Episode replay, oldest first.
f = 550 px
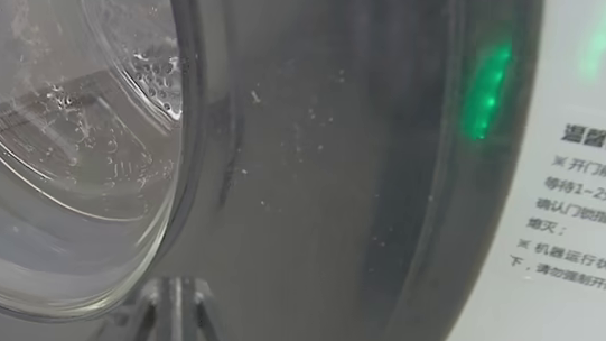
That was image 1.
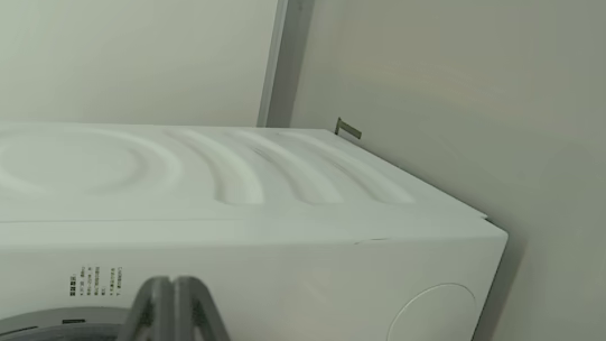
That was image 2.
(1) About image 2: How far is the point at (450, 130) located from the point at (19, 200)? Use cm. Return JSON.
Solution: {"estimate_cm": 36.1}
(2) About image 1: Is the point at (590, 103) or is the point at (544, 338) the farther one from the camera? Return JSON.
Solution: {"estimate": "point at (544, 338)"}
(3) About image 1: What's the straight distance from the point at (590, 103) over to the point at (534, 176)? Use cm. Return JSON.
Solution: {"estimate_cm": 2.1}
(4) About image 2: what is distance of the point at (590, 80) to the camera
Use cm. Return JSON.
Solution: {"estimate_cm": 43.4}
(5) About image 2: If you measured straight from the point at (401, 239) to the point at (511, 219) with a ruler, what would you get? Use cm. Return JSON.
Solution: {"estimate_cm": 10.9}
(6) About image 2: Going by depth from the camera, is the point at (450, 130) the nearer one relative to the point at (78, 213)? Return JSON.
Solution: {"estimate": false}
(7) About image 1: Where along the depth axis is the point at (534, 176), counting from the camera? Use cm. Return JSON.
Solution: {"estimate_cm": 15.7}
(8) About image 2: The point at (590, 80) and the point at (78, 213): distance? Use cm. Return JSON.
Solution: {"estimate_cm": 35.2}
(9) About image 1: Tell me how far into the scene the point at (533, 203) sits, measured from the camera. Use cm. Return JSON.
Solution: {"estimate_cm": 16.0}
